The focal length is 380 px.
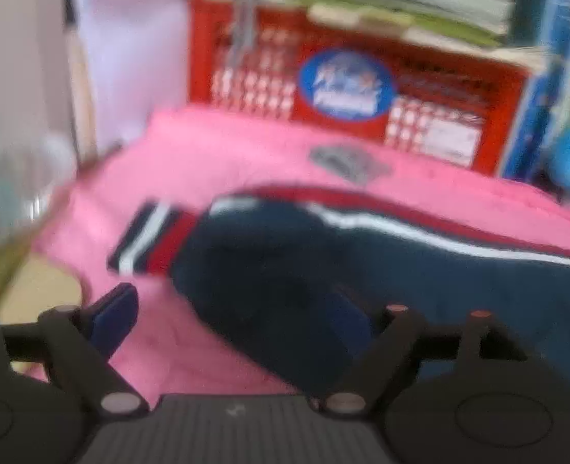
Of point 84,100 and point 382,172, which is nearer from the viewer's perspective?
point 84,100

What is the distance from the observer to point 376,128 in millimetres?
395

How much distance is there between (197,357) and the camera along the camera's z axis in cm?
17.4

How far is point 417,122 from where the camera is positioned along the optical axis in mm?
377

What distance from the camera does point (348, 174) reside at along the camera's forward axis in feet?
1.10

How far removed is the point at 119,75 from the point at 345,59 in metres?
0.23

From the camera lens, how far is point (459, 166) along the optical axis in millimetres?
379

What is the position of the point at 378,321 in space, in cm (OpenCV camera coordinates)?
(2.7, 2.5, 10.5)

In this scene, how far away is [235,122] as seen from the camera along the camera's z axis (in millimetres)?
397

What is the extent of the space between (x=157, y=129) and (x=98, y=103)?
3.00 inches

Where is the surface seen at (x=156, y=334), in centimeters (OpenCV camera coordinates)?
(-6.3, 5.3, 18.0)

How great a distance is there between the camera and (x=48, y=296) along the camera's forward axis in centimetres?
17.5

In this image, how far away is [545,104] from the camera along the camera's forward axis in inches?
13.01

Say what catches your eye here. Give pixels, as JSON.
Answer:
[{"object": "sleeve", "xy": [288, 266]}]

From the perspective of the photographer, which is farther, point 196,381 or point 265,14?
point 265,14

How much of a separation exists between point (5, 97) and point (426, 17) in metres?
0.34

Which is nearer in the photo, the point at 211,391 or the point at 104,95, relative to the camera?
the point at 211,391

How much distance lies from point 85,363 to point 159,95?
0.37 m
